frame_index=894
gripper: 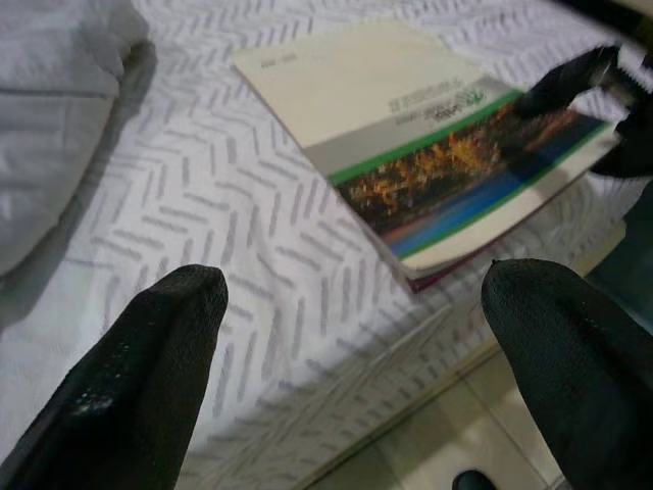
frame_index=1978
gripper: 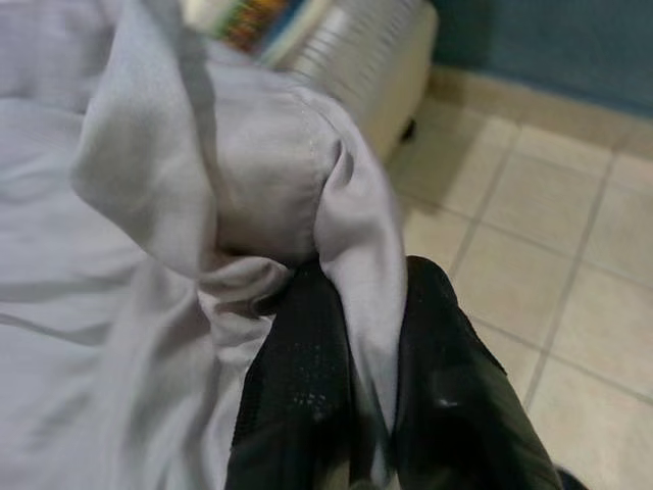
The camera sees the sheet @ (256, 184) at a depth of 8 cm.
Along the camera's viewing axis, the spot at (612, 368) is 71 cm out.
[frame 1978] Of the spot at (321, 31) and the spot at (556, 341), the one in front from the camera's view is the spot at (321, 31).
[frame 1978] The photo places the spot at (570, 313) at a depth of 76 cm.
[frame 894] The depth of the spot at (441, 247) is 27 cm.
